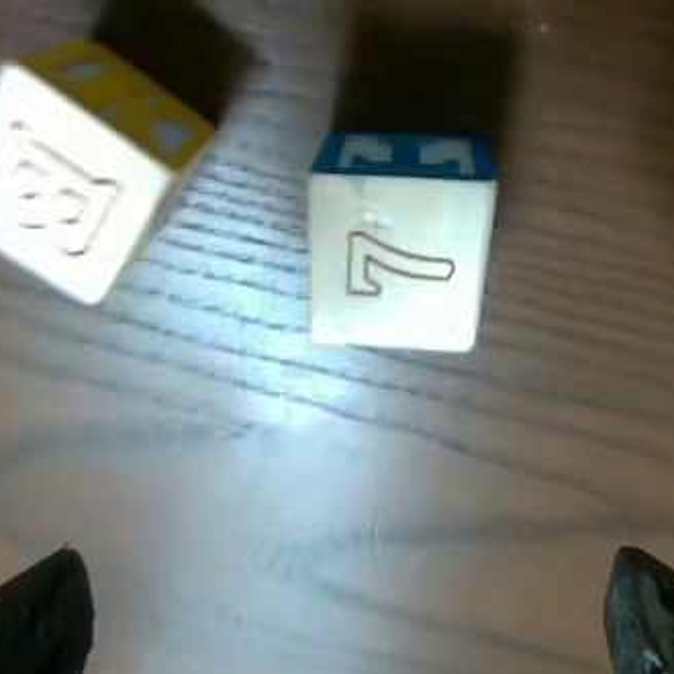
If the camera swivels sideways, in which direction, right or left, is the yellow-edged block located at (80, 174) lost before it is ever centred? Right.
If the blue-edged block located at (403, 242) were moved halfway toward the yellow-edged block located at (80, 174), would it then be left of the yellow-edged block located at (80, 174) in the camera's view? No.
